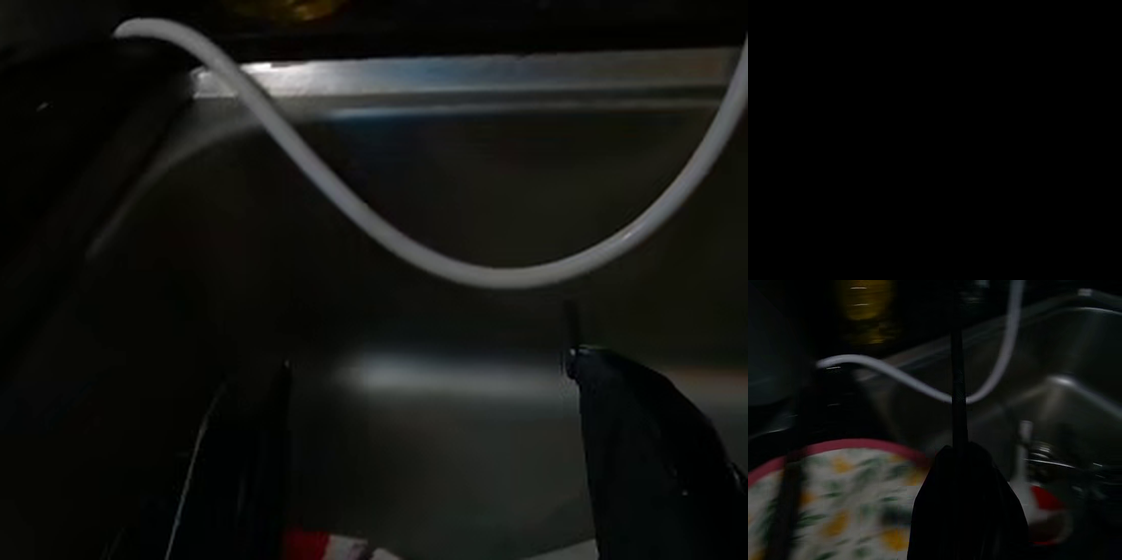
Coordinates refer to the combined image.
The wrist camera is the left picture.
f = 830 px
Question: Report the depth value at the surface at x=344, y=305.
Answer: 0.482 m

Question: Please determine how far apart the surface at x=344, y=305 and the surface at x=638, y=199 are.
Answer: 0.175 m

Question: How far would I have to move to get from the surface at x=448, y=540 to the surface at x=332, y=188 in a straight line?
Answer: 0.198 m

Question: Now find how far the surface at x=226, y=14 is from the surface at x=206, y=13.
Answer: 0.012 m

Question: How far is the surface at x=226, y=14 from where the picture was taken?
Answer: 0.449 m

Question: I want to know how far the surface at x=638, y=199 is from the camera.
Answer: 0.415 m

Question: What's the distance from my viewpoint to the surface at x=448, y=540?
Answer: 0.442 m

